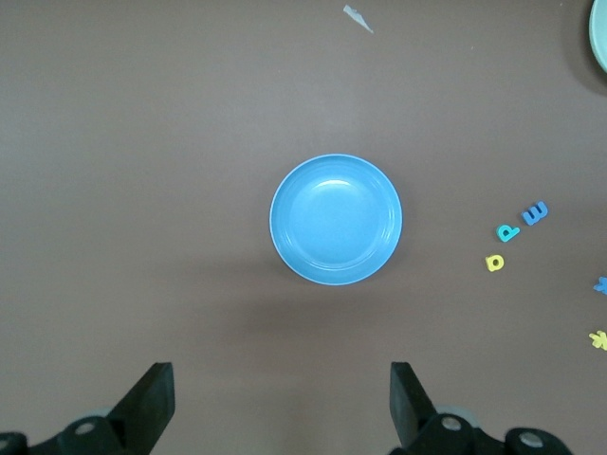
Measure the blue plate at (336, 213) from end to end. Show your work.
Physical span ≈ 19.7 cm
Opposite edges: (269, 219), (401, 219)
Span in the image = 401 − 269 = 132 px
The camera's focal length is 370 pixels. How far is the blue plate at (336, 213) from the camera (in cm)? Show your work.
Distance = focal length × physical span ÷ span in the image = 370 × 19.7 ÷ 132 = 55.2 cm
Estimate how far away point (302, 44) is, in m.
0.534
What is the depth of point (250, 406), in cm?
61.6
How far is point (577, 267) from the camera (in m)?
0.588
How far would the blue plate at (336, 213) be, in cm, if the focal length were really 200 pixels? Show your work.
Distance = focal length × physical span ÷ span in the image = 200 × 19.7 ÷ 132 = 29.8 cm
